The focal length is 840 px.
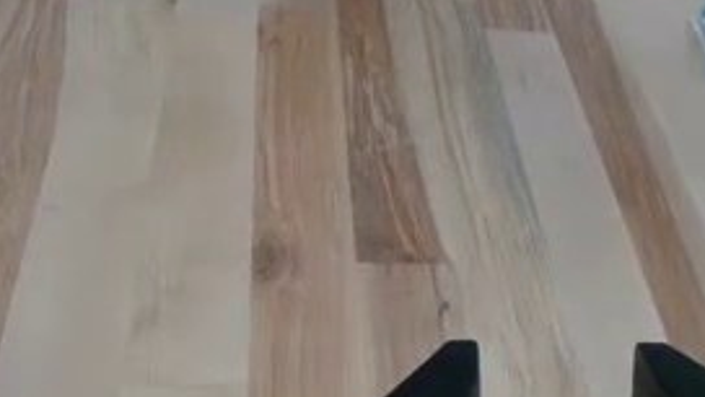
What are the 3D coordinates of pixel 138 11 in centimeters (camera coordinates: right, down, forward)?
(-11.1, -9.9, 47.4)

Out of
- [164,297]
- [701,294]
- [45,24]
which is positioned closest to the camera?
[164,297]

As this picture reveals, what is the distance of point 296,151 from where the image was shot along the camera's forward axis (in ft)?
1.340

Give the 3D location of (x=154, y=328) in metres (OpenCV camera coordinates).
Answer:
(-0.073, 0.049, 0.331)

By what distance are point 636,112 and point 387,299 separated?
20.2 cm

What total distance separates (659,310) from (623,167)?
0.094 metres

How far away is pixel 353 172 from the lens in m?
0.402

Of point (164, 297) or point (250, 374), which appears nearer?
point (250, 374)

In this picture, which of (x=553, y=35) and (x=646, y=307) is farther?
(x=553, y=35)

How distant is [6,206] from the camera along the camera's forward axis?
36.8 centimetres

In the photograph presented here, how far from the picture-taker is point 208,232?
1.205ft

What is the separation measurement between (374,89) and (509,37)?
0.102m

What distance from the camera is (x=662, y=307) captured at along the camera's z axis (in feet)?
1.179

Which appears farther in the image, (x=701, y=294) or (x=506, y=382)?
(x=701, y=294)

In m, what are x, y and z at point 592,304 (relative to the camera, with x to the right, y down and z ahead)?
(0.105, 0.046, 0.357)

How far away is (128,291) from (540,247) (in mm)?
176

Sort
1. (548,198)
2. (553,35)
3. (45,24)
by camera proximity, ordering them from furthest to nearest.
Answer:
(553,35) → (45,24) → (548,198)

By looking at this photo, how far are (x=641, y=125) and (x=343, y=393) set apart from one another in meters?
0.240

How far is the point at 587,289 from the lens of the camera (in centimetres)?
36.3

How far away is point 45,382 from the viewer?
311mm

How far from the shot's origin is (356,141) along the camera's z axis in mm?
419

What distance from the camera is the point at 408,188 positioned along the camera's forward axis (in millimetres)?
398

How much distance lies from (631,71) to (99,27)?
29.5cm
